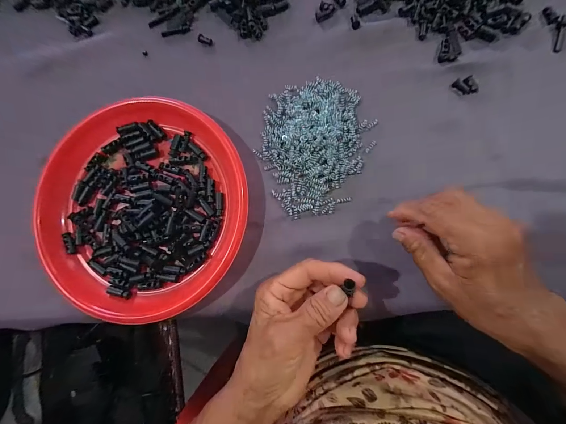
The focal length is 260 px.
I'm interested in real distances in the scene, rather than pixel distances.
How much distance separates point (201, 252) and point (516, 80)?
363mm

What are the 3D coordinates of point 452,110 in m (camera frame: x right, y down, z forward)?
(0.172, -0.103, 0.260)

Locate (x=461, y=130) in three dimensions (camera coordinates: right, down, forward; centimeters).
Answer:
(18.1, -8.3, 25.9)

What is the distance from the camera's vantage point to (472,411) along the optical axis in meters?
0.237

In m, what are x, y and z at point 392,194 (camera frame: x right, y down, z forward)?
(0.112, -0.018, 0.261)

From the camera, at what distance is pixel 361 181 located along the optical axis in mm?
265

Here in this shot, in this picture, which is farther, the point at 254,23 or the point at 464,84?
the point at 254,23

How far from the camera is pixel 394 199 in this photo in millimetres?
260

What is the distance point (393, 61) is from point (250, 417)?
13.90 inches

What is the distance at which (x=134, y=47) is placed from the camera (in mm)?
310

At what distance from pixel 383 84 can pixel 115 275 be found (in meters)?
0.351

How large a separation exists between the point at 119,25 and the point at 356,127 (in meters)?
0.318

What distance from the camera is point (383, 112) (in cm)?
26.8

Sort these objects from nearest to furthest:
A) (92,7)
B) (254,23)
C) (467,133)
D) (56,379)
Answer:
(467,133) < (254,23) < (92,7) < (56,379)

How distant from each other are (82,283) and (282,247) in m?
0.214

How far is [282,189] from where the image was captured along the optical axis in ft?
0.889

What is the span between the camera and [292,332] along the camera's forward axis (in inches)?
6.75

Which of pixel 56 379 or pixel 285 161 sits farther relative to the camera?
pixel 56 379

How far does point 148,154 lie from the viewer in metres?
0.284

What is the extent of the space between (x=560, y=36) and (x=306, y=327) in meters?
0.368

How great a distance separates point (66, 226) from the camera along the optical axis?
285mm

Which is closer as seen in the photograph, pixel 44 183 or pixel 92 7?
pixel 44 183

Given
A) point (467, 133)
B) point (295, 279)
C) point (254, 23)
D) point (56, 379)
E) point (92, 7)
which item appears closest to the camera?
point (295, 279)
